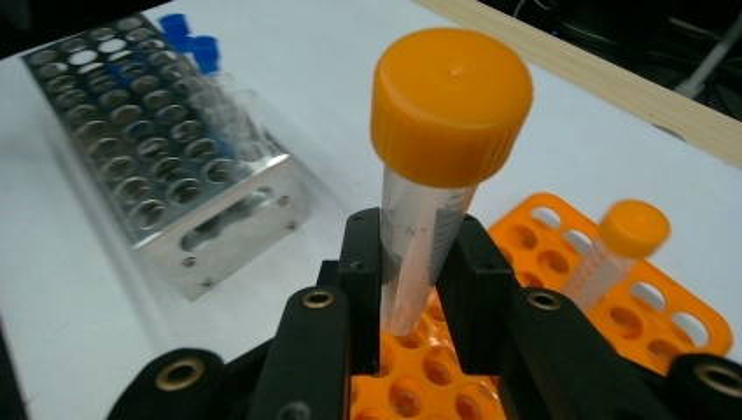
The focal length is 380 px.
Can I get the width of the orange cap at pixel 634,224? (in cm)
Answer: 2.2
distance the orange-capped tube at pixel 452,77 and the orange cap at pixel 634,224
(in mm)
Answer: 128
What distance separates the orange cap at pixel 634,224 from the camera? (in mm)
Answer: 135
